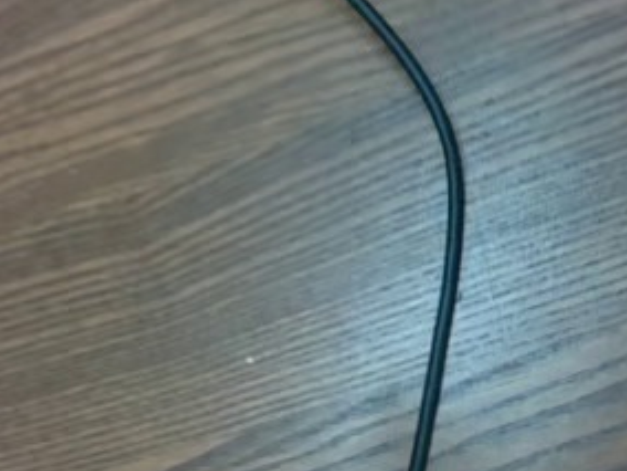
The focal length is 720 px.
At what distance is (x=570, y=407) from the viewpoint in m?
0.203

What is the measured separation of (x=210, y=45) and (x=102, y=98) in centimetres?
4.6

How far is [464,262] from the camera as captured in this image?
0.220 meters

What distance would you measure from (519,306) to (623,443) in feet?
0.159

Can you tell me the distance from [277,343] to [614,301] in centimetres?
10.5

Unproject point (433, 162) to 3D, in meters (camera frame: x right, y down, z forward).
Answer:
(0.039, -0.023, 0.229)

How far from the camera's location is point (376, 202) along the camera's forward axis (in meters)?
0.232

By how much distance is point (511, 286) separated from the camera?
21.5 cm

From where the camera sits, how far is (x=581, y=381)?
8.02 inches

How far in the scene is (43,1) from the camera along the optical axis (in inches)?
11.35

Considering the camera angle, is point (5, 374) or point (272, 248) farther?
point (5, 374)

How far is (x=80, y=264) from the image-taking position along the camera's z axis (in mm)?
263

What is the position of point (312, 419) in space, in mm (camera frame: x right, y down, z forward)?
(0, 59, 227)

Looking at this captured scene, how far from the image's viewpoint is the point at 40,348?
0.262 m

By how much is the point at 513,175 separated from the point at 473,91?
31 mm

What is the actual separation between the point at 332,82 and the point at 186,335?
9.8cm

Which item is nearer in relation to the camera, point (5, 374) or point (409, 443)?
point (409, 443)

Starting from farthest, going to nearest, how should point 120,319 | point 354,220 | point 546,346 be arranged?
point 120,319 → point 354,220 → point 546,346

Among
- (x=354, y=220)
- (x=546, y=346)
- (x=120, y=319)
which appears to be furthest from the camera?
(x=120, y=319)

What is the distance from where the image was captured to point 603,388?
0.661ft

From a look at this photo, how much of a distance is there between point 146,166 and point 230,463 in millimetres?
108

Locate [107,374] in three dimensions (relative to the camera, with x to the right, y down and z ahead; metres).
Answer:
(-0.072, 0.049, 0.252)

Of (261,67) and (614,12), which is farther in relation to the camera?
(261,67)
